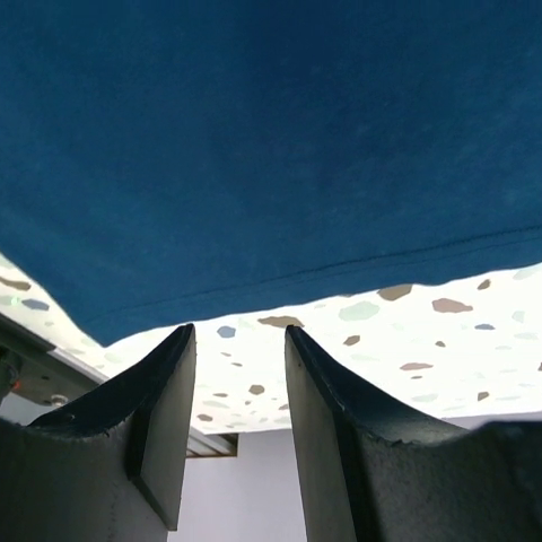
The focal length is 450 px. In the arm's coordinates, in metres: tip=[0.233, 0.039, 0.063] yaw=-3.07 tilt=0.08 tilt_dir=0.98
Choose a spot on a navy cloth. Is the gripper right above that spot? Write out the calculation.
Navy cloth: pixel (197, 158)
Spot straight below the gripper: (246, 212)
Offset right in the picture ≈ -0.018 m
Offset up in the picture ≈ 0.026 m
Picture right, in the arm's axes = (cos(yaw), sin(yaw)) = (cos(-3.07), sin(-3.07)) = (-0.997, -0.072)
Picture up, in the arm's axes = (-sin(yaw), cos(yaw)) = (0.072, -0.997)
Move = offset right * picture right + offset up * picture up = -0.018 * (-0.997, -0.072) + 0.026 * (0.072, -0.997) = (0.020, -0.025) m
New position = tip + move = (0.233, 0.039) + (0.020, -0.025) = (0.253, 0.014) m
Distance to move = sqrt(0.020^2 + (-0.025)^2) = 0.032 m
Lined up (within 0.02 m)? 0.032 >= 0.02, so no
